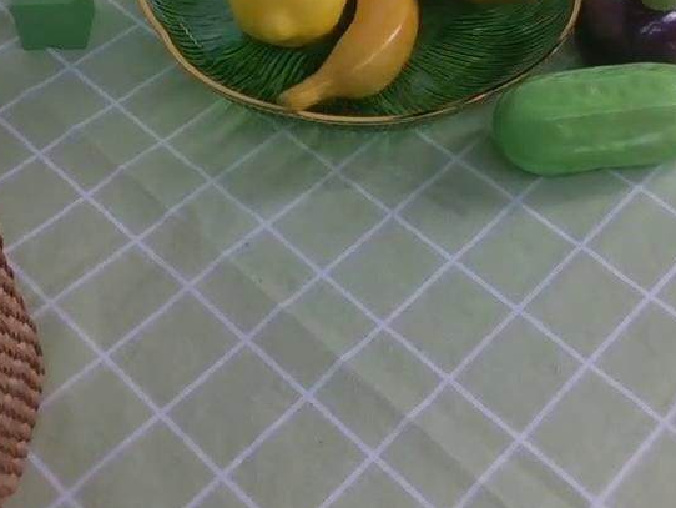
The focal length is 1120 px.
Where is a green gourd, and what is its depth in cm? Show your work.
Position in the image: (620, 115)
Endpoints: (620, 65), (631, 166)
Size in the image = √((631 − 620)² + (166 − 65)²) = 102 px
True size ≈ 5.0 cm
Distance from the camera = focal length × true size ÷ size in the image = 1120 × 5.0 ÷ 102 = 54.9 cm
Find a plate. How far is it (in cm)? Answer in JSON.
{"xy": [488, 44], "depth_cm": 61.6}
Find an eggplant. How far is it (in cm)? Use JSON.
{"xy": [637, 28], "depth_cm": 58.2}
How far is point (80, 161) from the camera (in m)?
0.58
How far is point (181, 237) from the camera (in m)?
0.55
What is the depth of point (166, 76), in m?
0.62
